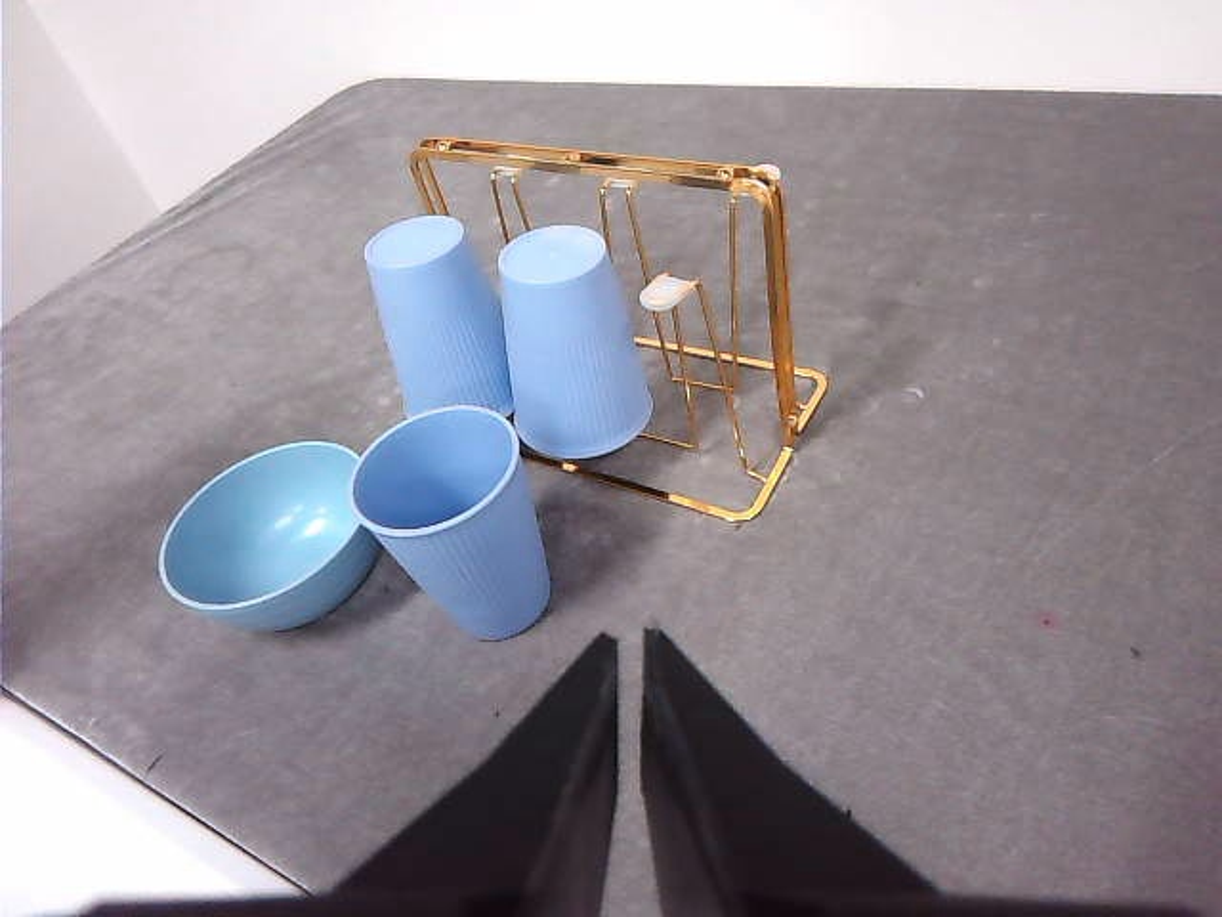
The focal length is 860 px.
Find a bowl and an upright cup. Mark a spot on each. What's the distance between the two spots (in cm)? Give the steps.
Bowl: pixel (258, 537), depth ~ 52.0 cm
Upright cup: pixel (461, 522), depth ~ 37.2 cm
Offset across the image ~ 15.1 cm
Depth offset = 52.0 - 37.2 = 14.8 cm
Total distance = sqrt(offset across the image**2 + depth offset**2) = sqrt(15.1**2 + 14.8**2) = 21.1 cm
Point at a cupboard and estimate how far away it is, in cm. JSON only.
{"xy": [774, 287], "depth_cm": 42.8}
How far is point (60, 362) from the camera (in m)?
0.763
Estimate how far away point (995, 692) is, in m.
0.383
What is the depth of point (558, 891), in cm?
7.7
